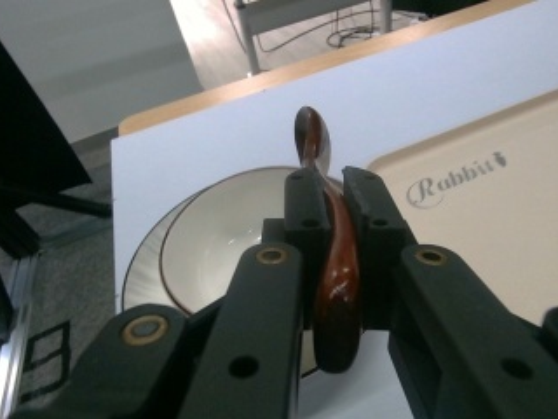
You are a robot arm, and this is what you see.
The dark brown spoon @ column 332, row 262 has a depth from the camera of 8 cm.
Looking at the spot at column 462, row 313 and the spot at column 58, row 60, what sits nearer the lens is the spot at column 462, row 313.
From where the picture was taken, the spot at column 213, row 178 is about 38 cm away.
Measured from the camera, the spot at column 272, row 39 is 266 cm away.
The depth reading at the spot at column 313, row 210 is 9 cm.
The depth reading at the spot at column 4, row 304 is 121 cm.
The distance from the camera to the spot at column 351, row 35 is 245 cm.
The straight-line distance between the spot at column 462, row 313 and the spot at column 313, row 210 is 4 cm.
